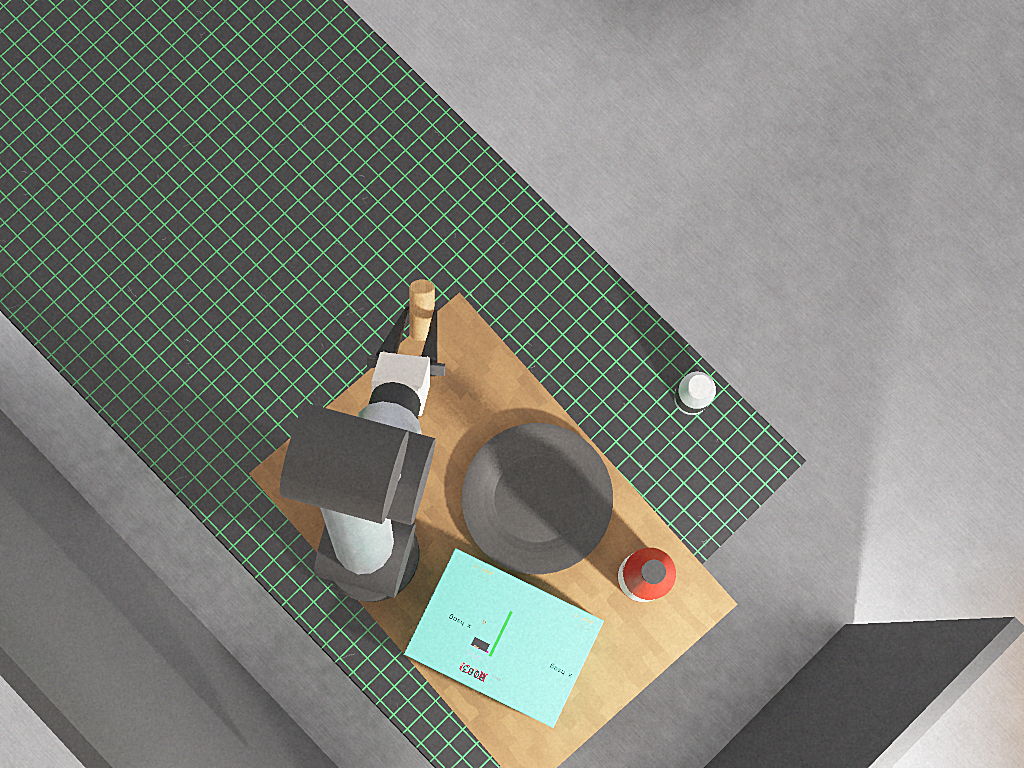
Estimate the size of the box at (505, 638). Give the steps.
Actual span ≈ 21.6 cm
Endpoints: (429, 601), (578, 674)
Apparent span = √((578 - 429)² + (674 - 601)²) = 166 px
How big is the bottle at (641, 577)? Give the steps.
Actual span ≈ 7.8 cm
Endpoints: (620, 588), (673, 562)
Apparent span = √((673 - 620)² + (588 - 562)²) = 59 px
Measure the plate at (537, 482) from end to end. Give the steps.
Actual span ≈ 20.2 cm
Endpoints: (537, 423), (537, 573)
Apparent span = 573 - 423 = 150 px
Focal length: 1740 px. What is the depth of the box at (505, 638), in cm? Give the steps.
Distance from the camera = focal length · actual span / apparent span = 1740 · 21.6 / 166 = 226.4 cm
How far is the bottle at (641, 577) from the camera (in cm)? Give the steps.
Distance from the camera = focal length · actual span / apparent span = 1740 · 7.8 / 59 = 230.0 cm
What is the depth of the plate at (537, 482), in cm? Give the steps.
Distance from the camera = focal length · actual span / apparent span = 1740 · 20.2 / 150 = 234.3 cm
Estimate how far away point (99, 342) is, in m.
2.385
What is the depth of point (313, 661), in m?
3.220
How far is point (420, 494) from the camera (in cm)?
190.4
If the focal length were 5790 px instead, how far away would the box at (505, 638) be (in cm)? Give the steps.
Distance from the camera = focal length · actual span / apparent span = 5790 · 21.6 / 166 = 753.4 cm
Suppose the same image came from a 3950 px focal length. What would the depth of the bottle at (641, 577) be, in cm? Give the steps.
Distance from the camera = focal length · actual span / apparent span = 3950 · 7.8 / 59 = 522.2 cm
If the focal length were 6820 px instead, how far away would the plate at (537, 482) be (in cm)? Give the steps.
Distance from the camera = focal length · actual span / apparent span = 6820 · 20.2 / 150 = 918.4 cm
